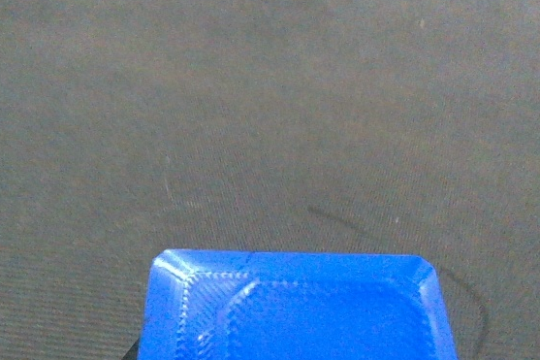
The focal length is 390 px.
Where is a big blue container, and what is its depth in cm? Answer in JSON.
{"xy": [271, 351], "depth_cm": 6.2}
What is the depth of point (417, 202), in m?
0.217
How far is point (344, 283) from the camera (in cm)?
6.7
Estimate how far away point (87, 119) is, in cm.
25.0
